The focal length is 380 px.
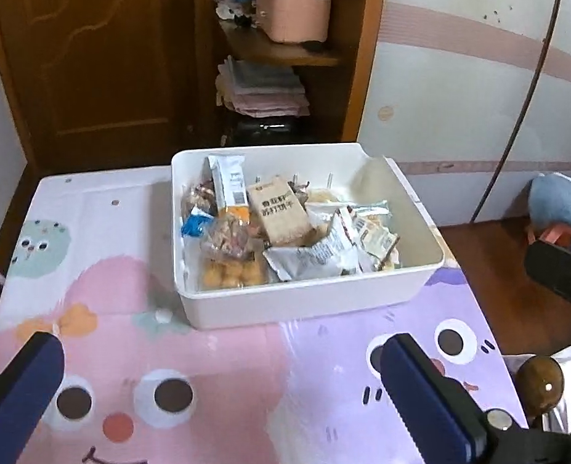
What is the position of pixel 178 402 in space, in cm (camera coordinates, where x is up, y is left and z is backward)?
(-18.2, 10.7, -36.2)

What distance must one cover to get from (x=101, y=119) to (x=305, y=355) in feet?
4.934

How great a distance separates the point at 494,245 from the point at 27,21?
2258 millimetres

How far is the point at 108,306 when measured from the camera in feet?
1.399

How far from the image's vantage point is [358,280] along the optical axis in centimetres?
40.1

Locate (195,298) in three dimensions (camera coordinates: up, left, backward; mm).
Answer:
(-66, 87, -361)

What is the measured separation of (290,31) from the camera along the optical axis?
0.986 m

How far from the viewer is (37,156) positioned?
59.61 inches

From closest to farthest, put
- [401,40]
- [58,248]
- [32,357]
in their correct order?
[32,357] → [58,248] → [401,40]

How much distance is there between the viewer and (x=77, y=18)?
3.742 feet

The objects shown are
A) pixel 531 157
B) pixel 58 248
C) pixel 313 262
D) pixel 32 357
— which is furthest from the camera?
pixel 531 157

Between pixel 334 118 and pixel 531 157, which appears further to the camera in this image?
pixel 531 157

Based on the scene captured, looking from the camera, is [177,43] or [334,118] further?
[177,43]

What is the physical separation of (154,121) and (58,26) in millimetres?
617

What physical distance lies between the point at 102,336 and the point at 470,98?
1259mm

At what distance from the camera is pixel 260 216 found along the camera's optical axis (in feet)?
1.647

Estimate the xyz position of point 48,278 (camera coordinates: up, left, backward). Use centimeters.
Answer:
(-6.5, 31.8, -43.9)

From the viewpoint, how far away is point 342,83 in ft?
3.368

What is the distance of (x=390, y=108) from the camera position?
42.77 inches

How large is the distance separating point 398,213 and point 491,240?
1394 millimetres

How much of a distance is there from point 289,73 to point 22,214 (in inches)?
49.56

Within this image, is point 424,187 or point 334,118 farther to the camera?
point 424,187

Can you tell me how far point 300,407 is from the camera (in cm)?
37.7
